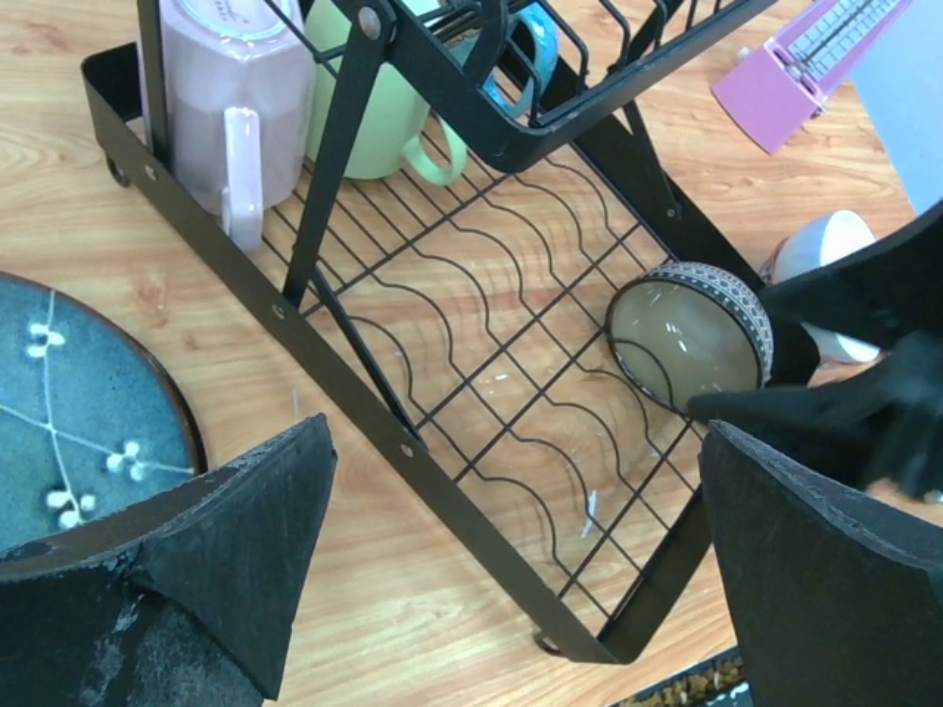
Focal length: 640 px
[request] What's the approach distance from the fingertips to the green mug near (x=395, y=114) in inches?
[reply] 10.6 in
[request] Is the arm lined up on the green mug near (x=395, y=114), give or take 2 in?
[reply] No
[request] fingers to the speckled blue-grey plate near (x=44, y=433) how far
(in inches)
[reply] 9.4 in
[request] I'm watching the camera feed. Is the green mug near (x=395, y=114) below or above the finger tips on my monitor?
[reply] Above
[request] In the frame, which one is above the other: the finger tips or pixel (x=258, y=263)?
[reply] Pixel (x=258, y=263)
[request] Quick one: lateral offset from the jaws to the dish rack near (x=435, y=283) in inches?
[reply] Left 2.3 in
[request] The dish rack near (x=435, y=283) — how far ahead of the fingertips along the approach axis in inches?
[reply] 9.0 in
